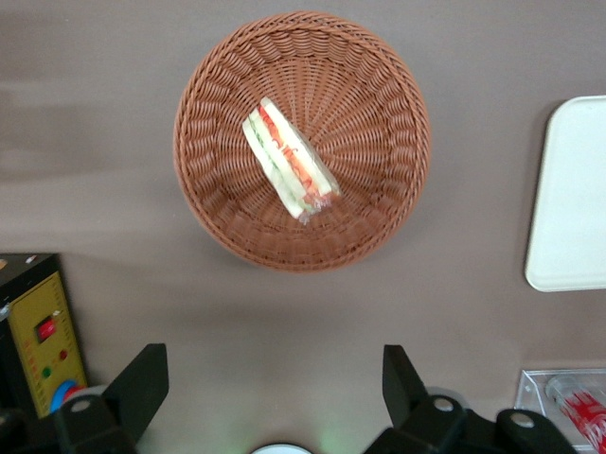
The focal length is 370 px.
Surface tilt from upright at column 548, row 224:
89 degrees
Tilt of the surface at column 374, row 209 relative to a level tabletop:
54 degrees
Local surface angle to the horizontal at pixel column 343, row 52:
67 degrees
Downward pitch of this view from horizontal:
72 degrees
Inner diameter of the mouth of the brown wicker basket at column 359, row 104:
27 centimeters
